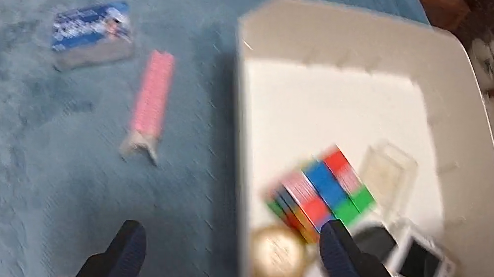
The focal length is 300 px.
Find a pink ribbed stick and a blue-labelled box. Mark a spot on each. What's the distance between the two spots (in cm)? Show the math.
Pink ribbed stick: at (153, 103), depth: about 25.3 cm
Blue-labelled box: at (93, 34), depth: about 25.5 cm
Difference across the image: about 9.5 cm
Depth difference = 25.5 - 25.3 = 0.2 cm
Total distance = sqrt(difference across the image^2 + depth difference^2) = sqrt(9.5^2 + 0.2^2) = 9.5 cm
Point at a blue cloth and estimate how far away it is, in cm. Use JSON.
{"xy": [41, 162], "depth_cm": 24.5}
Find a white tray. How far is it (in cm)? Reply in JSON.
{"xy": [328, 53], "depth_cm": 28.6}
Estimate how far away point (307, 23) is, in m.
0.248
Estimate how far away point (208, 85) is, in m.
0.286
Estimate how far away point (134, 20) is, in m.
0.302
